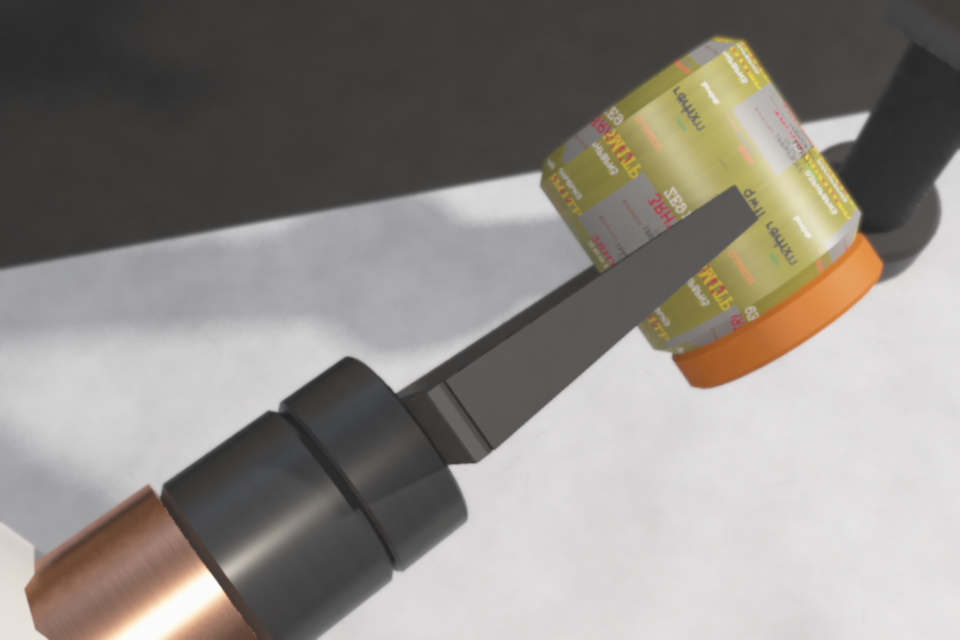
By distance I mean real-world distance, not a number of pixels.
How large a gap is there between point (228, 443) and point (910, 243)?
1.381ft

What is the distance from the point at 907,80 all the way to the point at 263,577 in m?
0.371

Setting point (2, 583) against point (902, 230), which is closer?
point (2, 583)

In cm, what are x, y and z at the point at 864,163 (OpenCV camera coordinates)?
(19.5, -7.9, 56.3)

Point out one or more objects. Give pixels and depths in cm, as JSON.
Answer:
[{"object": "jar", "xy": [688, 164], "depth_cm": 34.0}]

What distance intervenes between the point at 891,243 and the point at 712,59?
0.983ft

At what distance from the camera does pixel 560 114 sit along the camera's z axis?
62.83 inches

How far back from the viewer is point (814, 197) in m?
0.348

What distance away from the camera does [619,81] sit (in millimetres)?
1618

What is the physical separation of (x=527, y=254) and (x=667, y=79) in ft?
0.985

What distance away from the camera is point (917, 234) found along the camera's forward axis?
60.3 cm

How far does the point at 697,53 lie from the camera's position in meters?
0.349

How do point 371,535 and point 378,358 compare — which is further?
point 378,358

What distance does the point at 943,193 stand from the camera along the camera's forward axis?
653 mm

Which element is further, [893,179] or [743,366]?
[893,179]

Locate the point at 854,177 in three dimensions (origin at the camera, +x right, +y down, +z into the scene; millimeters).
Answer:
(195, -74, 578)

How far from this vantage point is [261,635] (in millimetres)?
302

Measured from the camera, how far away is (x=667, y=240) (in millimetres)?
322
